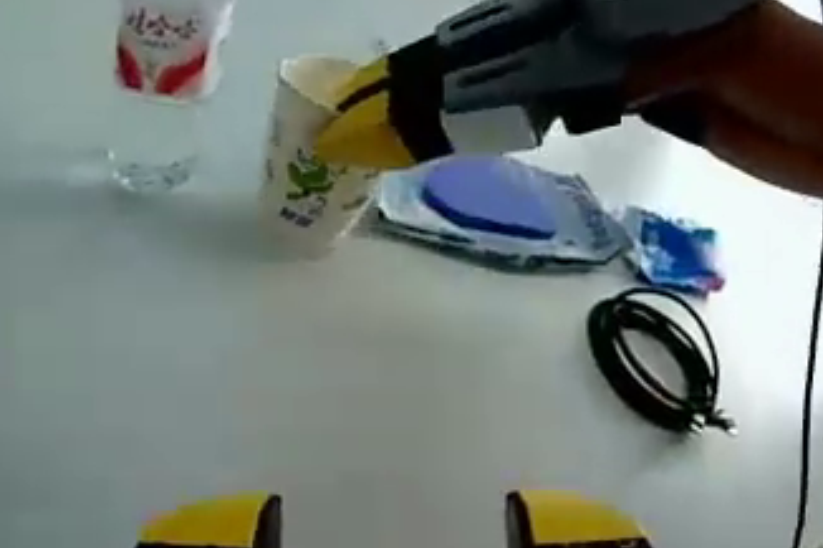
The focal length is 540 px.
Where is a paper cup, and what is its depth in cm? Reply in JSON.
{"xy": [314, 203], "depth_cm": 24.8}
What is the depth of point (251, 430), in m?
0.195
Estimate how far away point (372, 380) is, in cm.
23.6
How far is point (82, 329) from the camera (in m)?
0.194
